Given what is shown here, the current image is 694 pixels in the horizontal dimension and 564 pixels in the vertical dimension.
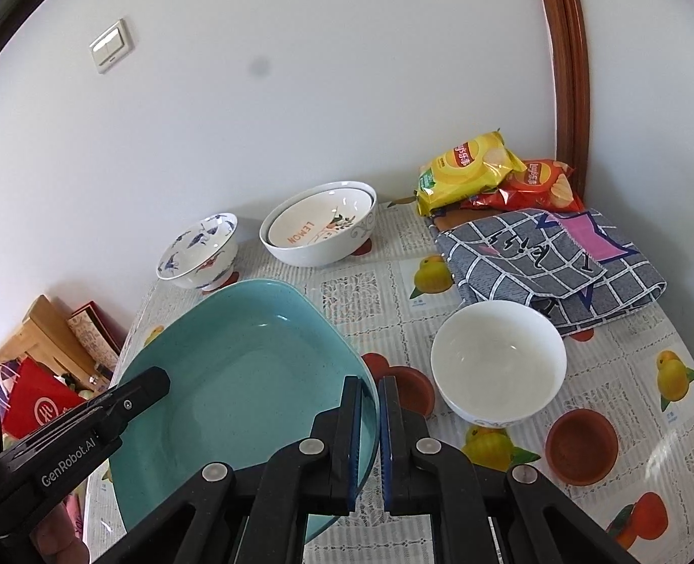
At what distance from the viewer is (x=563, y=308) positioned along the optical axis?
0.28 meters

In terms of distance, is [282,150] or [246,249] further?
[246,249]

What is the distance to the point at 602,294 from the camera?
0.895 ft

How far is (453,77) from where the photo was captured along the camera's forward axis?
0.45m

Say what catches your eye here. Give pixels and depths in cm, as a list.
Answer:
- plain white bowl (498,362): 27.2 cm
- teal plate (253,362): 15.4 cm
- folded checked cloth (550,261): 32.2 cm

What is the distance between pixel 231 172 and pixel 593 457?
2.210 feet

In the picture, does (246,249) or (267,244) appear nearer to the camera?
(267,244)

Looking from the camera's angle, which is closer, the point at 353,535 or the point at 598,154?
the point at 353,535

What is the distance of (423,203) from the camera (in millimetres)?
468

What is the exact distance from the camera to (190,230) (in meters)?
0.57

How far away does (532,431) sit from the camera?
224 millimetres

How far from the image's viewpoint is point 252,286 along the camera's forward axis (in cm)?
16.0

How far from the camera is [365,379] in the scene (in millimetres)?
113

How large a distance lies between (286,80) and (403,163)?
0.872 ft

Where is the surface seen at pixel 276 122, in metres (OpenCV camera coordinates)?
(-0.128, -0.285, 0.492)

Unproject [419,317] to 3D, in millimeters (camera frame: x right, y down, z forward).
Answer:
(86, 41, 359)

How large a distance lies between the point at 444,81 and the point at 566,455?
573 mm

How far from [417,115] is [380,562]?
63.0cm
